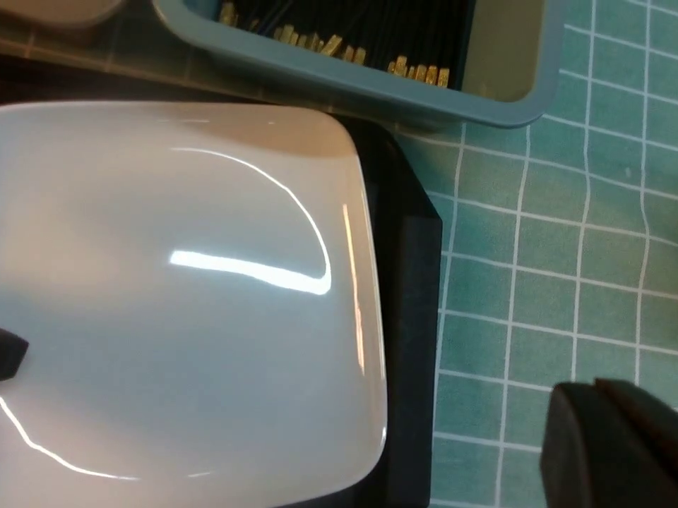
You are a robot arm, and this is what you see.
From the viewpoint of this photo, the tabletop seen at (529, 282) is 0.438 m away.
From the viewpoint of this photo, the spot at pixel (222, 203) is 0.397 m away.
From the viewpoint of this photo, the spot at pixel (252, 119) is 0.407 m away.
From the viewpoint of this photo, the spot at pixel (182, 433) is 0.365 m away.
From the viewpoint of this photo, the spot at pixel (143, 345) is 0.371 m away.
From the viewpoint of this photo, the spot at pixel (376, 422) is 0.378 m away.
